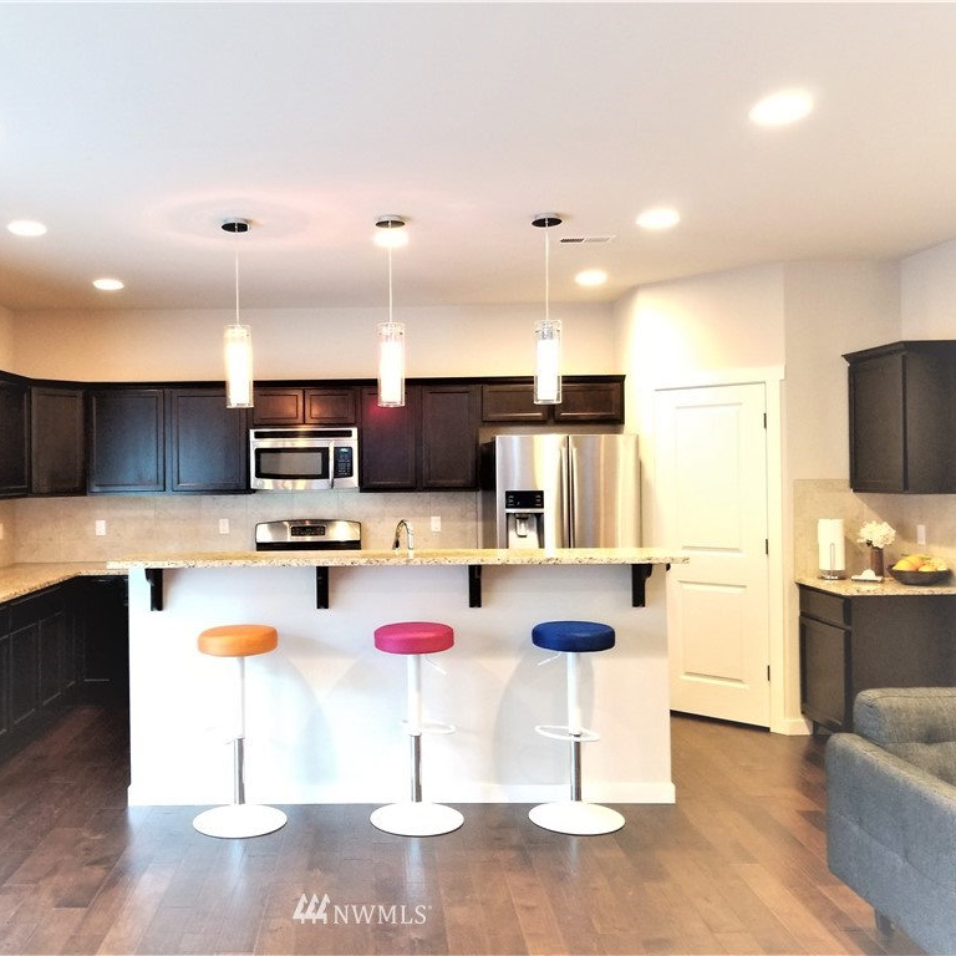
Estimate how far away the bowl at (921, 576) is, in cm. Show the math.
Edges: (890, 575), (953, 576)
Real span: about 33.5 cm
Apparent span = sqrt((953 - 890)^2 + (576 - 575)^2) = 63 px
Focal length: about 960 px
Depth = focal length * real span / apparent span = 960 * 33.5 / 63 = 510.5 cm
